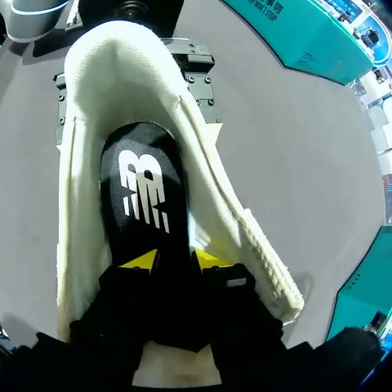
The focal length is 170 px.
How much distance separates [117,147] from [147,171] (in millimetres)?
27

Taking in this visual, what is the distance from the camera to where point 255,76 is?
0.616 ft

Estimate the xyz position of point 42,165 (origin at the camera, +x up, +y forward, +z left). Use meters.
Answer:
(0.031, 0.127, 0.159)

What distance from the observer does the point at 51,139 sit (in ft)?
0.43

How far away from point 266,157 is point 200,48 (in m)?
0.13

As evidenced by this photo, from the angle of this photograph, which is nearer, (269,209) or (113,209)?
(113,209)

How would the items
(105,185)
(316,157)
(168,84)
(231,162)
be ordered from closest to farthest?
(168,84) → (105,185) → (231,162) → (316,157)

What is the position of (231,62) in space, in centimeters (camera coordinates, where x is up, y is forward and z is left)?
(18.1, 18.2, -5.5)

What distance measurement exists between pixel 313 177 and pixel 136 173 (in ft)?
0.71

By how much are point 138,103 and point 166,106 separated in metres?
0.03

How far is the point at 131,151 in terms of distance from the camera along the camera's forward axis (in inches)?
4.32

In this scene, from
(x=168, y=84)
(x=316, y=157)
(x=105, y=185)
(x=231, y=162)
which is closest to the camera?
(x=168, y=84)

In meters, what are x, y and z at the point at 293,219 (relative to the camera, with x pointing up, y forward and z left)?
(-0.028, 0.181, -0.116)

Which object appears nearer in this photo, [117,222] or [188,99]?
[188,99]

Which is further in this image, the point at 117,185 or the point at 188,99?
the point at 117,185

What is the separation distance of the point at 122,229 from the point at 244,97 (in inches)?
7.59

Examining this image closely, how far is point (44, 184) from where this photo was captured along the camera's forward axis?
4.99 inches

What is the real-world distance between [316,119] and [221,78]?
0.17 meters

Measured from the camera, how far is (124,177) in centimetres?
10.9

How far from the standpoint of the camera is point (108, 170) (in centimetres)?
10.7

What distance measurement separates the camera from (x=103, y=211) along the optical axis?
0.352 feet

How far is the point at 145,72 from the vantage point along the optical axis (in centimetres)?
5.3

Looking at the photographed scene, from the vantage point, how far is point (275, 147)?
7.17 inches
